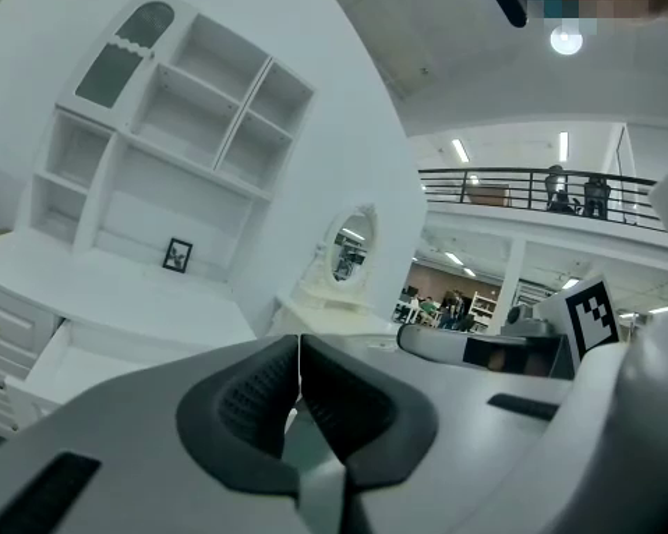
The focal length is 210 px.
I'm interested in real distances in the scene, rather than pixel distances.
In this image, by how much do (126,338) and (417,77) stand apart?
671.0cm

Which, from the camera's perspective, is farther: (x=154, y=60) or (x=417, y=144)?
(x=417, y=144)

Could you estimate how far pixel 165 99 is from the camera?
64.3 centimetres

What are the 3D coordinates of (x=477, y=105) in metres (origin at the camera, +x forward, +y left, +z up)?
(3.534, -3.387, 3.422)

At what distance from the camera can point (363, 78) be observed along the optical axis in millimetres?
1422

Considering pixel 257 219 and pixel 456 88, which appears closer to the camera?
pixel 257 219

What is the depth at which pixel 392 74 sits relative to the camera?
410.5cm

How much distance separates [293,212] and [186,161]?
0.778m

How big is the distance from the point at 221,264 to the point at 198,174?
52.6cm

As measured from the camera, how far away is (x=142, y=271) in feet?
2.436

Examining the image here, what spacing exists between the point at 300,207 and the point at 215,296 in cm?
80.2

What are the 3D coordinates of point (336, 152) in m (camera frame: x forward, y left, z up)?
(1.446, -0.040, 0.855)

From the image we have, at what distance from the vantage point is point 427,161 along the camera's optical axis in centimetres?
539.9

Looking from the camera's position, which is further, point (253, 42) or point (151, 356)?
point (253, 42)

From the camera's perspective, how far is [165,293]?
690 mm

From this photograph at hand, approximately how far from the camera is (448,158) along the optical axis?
16.719ft

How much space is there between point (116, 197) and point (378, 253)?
2.067 metres

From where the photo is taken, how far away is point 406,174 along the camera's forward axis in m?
2.155

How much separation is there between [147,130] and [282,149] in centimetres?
72.4

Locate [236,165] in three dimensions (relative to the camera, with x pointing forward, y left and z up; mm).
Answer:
(1005, 538, 565)

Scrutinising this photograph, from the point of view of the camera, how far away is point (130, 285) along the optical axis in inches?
23.24

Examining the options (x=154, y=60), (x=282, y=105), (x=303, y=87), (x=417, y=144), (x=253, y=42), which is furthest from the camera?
(x=417, y=144)

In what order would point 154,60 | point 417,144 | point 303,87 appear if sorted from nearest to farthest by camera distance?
1. point 154,60
2. point 303,87
3. point 417,144
